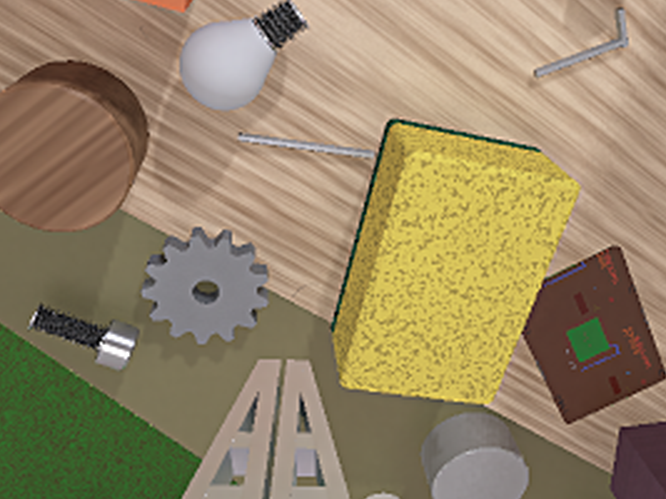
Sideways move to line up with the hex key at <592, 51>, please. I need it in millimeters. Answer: 101mm to the right
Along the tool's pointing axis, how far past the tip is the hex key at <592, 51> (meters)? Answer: around 0.16m
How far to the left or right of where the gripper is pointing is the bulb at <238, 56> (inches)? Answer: 1in to the left
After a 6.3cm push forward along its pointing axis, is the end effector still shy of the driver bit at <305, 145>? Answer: yes
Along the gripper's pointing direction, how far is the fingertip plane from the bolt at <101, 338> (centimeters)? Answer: around 11cm
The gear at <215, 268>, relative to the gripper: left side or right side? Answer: left
